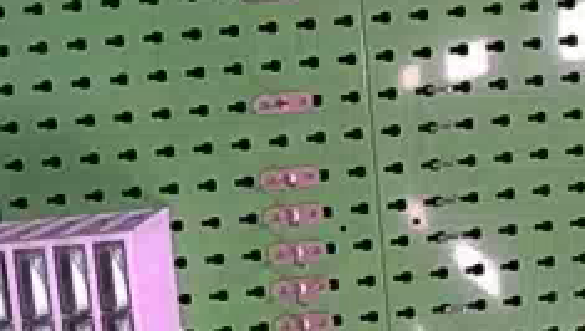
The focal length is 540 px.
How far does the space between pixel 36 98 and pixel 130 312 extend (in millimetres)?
320

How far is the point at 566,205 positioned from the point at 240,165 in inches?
17.45

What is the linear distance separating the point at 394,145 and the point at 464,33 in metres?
0.174

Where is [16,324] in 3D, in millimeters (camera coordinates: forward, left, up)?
(584, 286, -165)

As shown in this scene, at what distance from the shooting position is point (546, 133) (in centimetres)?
69.8

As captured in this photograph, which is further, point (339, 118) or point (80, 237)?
point (339, 118)

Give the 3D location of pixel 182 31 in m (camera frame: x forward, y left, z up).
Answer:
(0.698, 0.141, 0.175)

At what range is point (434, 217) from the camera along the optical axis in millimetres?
716

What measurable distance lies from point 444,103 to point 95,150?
461 millimetres

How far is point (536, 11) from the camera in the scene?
0.695 metres

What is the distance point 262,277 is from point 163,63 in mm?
311

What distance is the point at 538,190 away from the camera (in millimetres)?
719

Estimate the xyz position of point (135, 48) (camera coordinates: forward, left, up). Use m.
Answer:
(0.702, 0.202, 0.152)

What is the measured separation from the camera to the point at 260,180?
716 mm

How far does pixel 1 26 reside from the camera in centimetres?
70.3

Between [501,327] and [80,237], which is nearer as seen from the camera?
[80,237]

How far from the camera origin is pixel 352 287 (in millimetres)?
729

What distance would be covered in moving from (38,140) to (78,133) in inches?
2.07

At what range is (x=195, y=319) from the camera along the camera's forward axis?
740 millimetres

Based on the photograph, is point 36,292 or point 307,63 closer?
point 36,292

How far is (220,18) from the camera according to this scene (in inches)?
27.34
